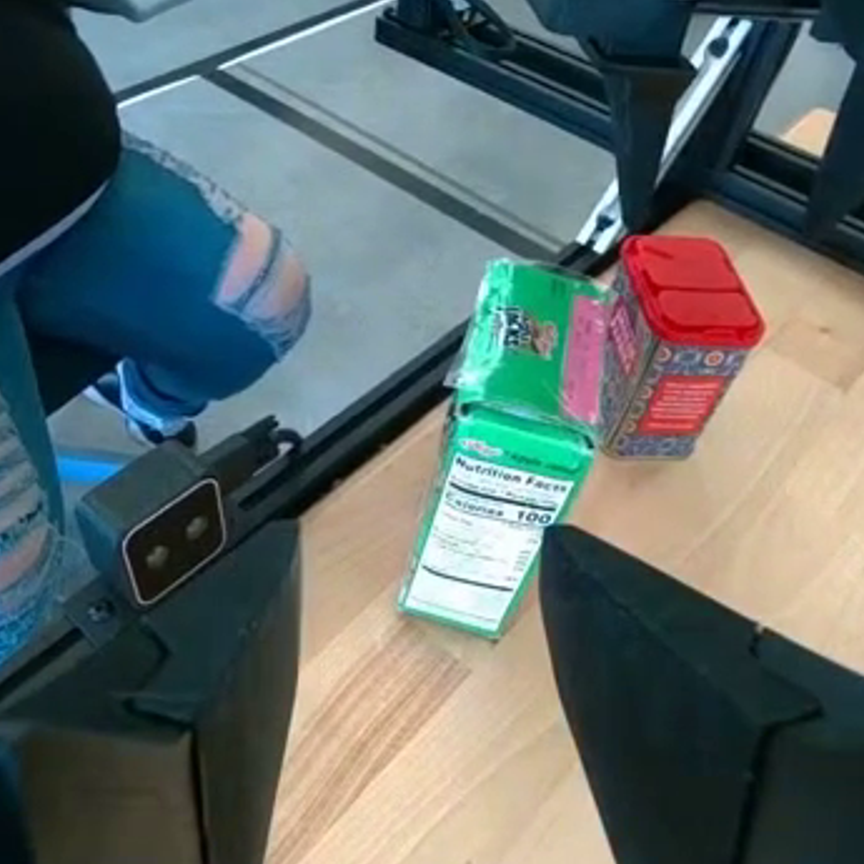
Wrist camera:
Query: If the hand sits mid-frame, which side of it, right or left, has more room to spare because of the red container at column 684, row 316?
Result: left
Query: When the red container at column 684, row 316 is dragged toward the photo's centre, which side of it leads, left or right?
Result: left
